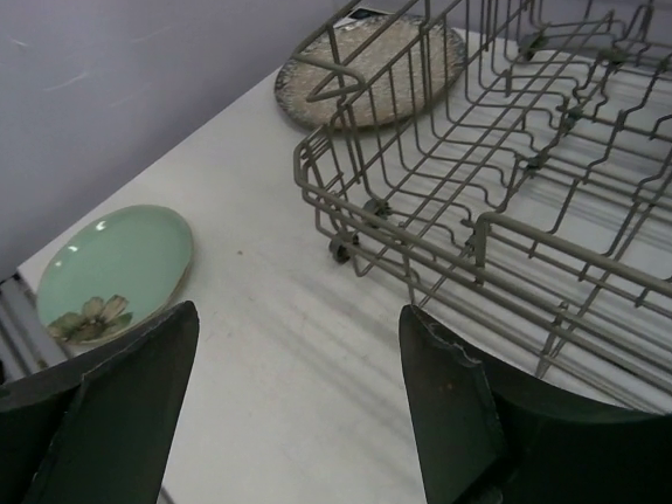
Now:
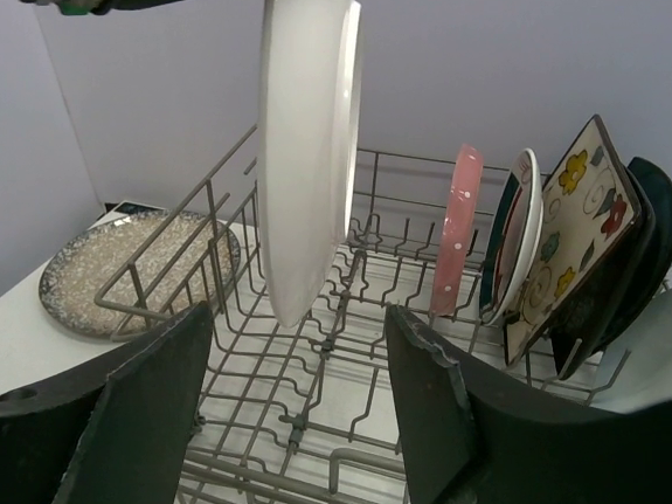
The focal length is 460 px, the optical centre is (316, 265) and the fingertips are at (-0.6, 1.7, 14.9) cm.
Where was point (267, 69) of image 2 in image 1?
out of view
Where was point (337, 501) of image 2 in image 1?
[484, 275]
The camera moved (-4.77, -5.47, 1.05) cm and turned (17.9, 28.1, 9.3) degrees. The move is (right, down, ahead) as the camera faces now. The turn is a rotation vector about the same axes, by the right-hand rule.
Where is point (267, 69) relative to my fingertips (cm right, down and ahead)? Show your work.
Same point in image 1: out of view, so can't triangulate
Estimated depth ≈ 14.4 cm
Right of the camera = (x - centre x) × depth / focal length = (267 - 316) × 14.4 / 460 = -1.5 cm
Down from the camera = (y - centre y) × depth / focal length = (69 - 265) × 14.4 / 460 = -6.1 cm
Offset = (right, down, depth) - fingertips = (-1.5, -6.1, 14.4) - (-0.6, 1.7, 14.9) = (-0.9, -7.8, -0.5) cm
Would closing now pinch that exact spot? no
